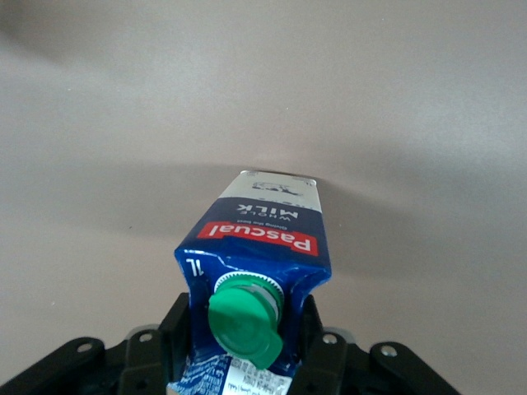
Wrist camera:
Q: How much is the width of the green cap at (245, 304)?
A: Looks like 2.9 centimetres.
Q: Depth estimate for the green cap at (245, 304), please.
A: 12.6 centimetres.
